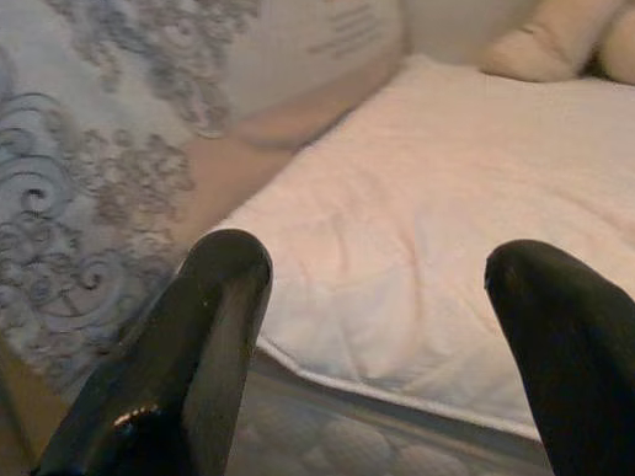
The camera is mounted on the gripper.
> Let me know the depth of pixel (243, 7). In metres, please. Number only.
0.642
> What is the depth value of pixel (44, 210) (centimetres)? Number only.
40.4
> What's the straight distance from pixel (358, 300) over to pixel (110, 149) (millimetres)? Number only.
264
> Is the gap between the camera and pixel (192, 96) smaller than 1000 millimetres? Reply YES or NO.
YES
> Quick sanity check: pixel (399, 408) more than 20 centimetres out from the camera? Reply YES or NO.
YES
